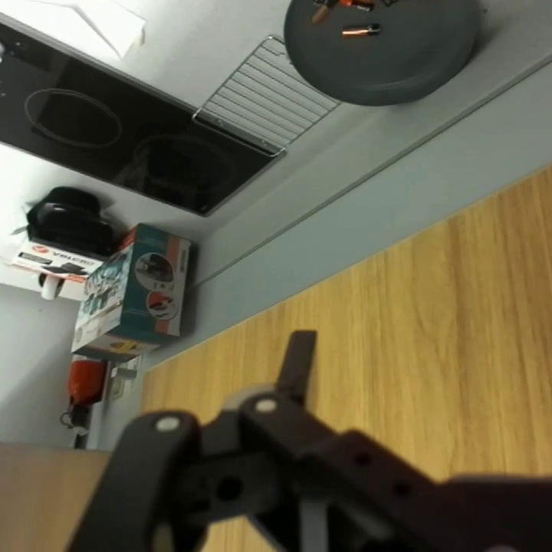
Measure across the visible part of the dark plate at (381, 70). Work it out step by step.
Physical size ≈ 25.4 cm
Edges: (287, 52), (471, 52)
Apparent size = 471 - 287 = 184 px
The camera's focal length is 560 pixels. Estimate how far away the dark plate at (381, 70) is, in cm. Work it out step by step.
Distance = focal length × physical size / apparent size = 560 × 25.4 / 184 = 77.3 cm
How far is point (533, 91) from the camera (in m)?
0.713
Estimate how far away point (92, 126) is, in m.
0.953
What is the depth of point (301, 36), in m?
0.767
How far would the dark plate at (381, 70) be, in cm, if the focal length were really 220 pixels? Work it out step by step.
Distance = focal length × physical size / apparent size = 220 × 25.4 / 184 = 30.4 cm
